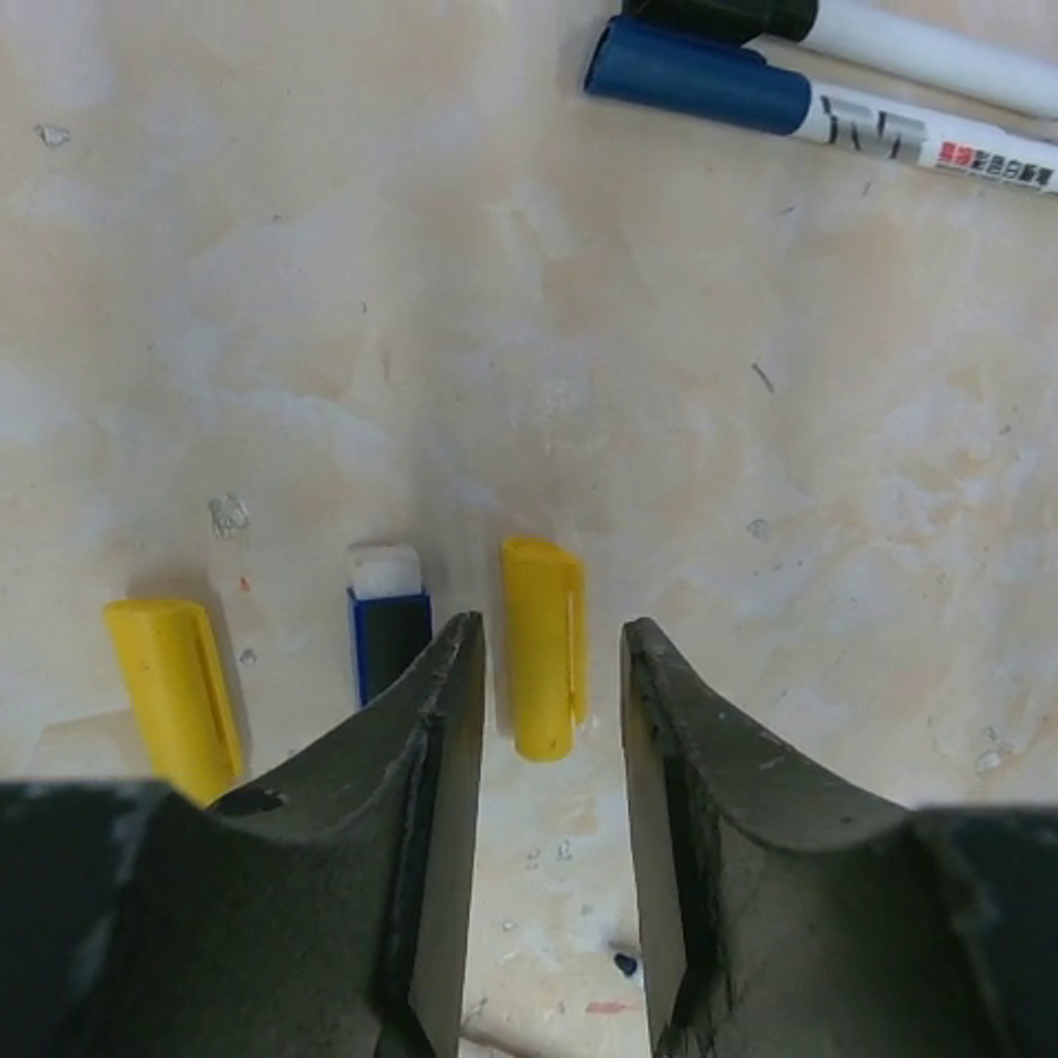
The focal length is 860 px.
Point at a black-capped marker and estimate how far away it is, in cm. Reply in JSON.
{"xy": [915, 40], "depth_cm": 16.1}
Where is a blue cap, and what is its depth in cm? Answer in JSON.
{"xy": [697, 76], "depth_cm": 14.8}
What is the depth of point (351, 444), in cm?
14.9
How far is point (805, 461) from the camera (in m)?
0.181
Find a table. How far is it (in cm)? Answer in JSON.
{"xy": [827, 554], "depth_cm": 18.7}
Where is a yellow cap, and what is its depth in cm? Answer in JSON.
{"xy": [541, 644], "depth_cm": 16.0}
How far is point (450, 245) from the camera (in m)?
0.149
